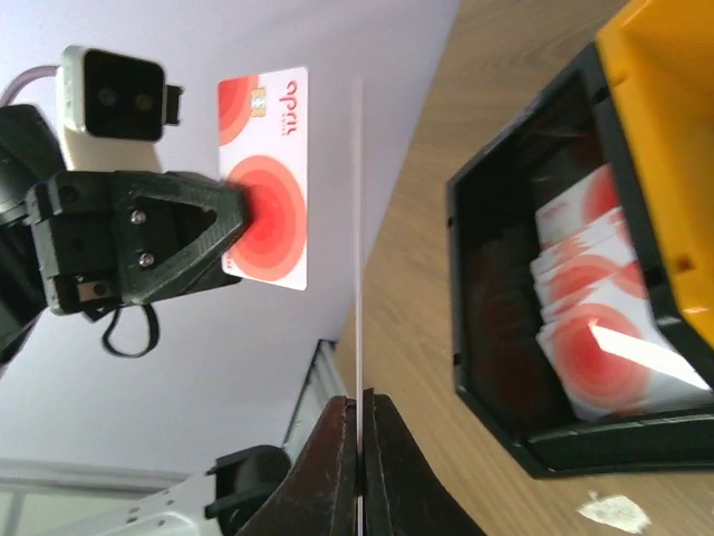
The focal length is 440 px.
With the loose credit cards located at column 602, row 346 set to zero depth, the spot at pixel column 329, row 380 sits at forty-one centimetres.
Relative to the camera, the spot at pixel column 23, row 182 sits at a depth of twenty-five centimetres.
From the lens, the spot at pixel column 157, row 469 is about sixty-nine centimetres away.
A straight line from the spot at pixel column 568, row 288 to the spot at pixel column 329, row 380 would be forty-four centimetres long.
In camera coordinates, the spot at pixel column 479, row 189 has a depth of twenty-eight centimetres.
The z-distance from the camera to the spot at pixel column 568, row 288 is twenty-five centimetres.
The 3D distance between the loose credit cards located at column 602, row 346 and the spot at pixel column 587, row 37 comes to twenty-three centimetres.
